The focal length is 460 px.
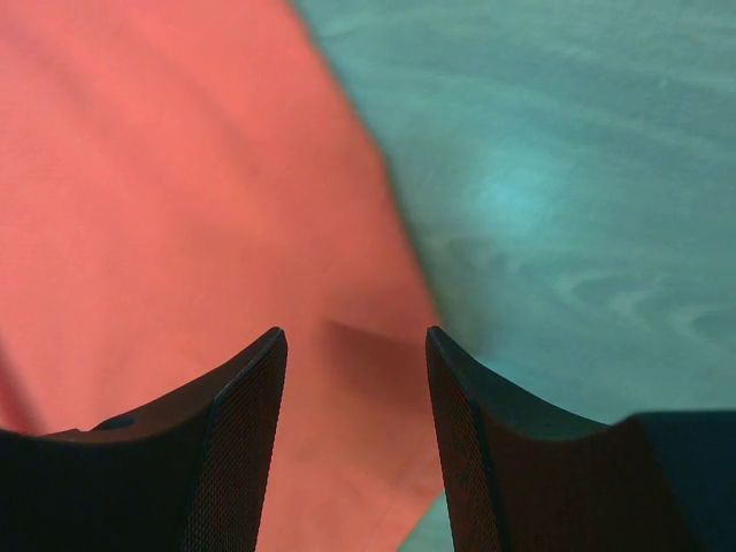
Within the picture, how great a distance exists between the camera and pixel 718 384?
0.171m

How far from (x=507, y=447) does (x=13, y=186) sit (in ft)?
0.705

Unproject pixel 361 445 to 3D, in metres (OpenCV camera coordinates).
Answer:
(-0.004, 0.070, 0.191)

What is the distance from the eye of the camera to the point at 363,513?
0.652 feet

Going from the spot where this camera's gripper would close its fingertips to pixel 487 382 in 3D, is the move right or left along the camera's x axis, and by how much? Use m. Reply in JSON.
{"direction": "right", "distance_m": 0.030}

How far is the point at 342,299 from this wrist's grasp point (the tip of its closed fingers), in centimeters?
2.8

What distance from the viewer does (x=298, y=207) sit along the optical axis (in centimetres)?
17.1

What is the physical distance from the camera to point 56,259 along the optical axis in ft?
0.606

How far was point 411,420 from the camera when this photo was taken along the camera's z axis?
187 mm

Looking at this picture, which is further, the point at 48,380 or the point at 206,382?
the point at 48,380

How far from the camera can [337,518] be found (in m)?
0.200

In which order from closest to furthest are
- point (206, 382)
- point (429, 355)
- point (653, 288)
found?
point (206, 382)
point (429, 355)
point (653, 288)

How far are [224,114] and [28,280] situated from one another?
0.110m

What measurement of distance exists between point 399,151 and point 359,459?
0.127 metres

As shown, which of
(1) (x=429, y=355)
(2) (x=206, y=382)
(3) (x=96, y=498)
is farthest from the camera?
(1) (x=429, y=355)

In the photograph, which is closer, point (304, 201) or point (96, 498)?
point (96, 498)

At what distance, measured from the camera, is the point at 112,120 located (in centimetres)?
18.2

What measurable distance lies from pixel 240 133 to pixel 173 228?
0.045 meters

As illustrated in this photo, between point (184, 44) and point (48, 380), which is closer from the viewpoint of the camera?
point (184, 44)

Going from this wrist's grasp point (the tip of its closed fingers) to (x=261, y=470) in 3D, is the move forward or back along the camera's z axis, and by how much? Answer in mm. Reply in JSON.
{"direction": "back", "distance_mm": 32}

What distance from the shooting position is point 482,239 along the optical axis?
6.81 inches

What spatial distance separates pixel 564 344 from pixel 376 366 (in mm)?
74

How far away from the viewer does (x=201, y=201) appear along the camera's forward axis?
0.173 m

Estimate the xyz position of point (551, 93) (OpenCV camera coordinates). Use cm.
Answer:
(6.5, -6.6, 16.1)

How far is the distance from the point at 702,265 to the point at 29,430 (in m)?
0.292

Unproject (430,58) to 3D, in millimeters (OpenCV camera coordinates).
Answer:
(22, -80, 164)

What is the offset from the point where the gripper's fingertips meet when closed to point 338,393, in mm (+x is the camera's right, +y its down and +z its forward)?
(-8, 27, 36)
